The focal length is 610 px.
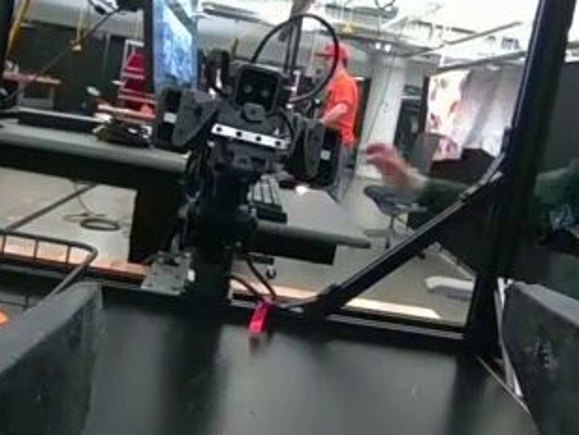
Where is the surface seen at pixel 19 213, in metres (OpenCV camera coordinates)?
(-1.716, -0.024, 3.760)

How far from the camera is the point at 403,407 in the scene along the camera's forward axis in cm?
60.5

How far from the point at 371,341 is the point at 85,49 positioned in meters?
5.007

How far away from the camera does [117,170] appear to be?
3.627 ft

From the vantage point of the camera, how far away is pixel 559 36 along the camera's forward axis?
0.732 metres

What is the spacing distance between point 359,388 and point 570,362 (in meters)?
0.562

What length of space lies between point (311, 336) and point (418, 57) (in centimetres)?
455.4

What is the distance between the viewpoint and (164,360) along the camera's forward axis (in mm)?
609

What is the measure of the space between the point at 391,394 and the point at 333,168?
23.7 cm

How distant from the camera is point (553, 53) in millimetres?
736

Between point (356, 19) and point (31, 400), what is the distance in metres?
5.092

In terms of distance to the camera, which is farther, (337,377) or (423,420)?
(337,377)

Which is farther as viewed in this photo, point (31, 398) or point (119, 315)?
point (119, 315)

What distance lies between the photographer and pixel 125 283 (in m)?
0.801

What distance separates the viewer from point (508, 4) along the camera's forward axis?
4782 mm

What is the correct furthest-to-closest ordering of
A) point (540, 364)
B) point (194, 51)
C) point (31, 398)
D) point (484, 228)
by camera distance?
point (194, 51) → point (484, 228) → point (540, 364) → point (31, 398)

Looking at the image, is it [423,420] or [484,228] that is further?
[484,228]

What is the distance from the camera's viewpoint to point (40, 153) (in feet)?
3.552

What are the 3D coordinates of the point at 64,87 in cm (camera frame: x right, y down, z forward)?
(-195.6, -112.7, 514.3)

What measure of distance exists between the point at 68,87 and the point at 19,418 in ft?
18.173

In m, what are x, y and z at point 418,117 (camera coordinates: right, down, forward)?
(1.042, -0.818, 5.036)

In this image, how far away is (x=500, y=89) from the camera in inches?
186.55

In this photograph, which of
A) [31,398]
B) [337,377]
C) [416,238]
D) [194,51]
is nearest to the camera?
[31,398]
